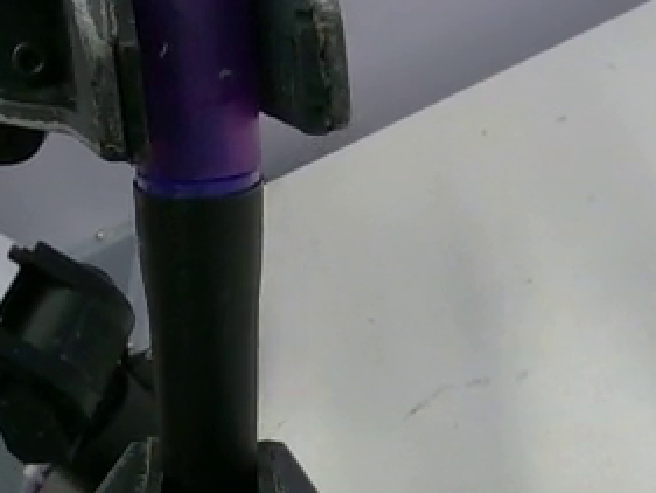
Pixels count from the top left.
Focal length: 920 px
the purple cap located at (194, 47) depth estimate (centimetres):
10.1
the black barrel located at (206, 410) depth estimate (centimetres):
11.5
the point at (486, 377) depth estimate (centimetres):
46.0
the point at (552, 281) depth estimate (centimetres):
48.5
the point at (554, 246) depth estimate (centimetres):
50.2
the point at (412, 421) depth estimate (centimetres):
46.2
